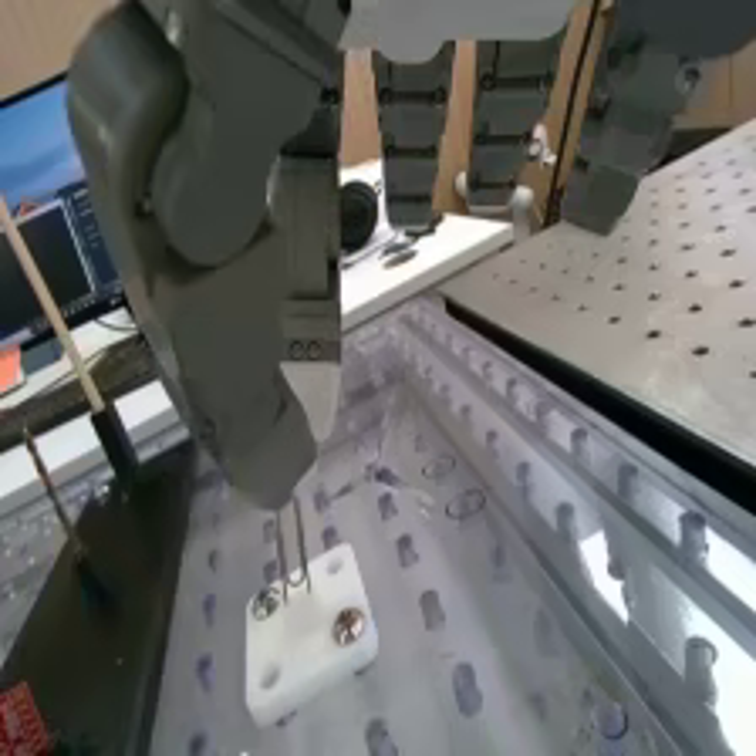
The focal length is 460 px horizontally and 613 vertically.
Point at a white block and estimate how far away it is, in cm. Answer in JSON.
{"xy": [312, 656], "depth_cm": 13.3}
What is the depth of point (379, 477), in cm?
20.4
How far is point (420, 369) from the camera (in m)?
0.27
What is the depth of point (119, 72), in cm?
6.0
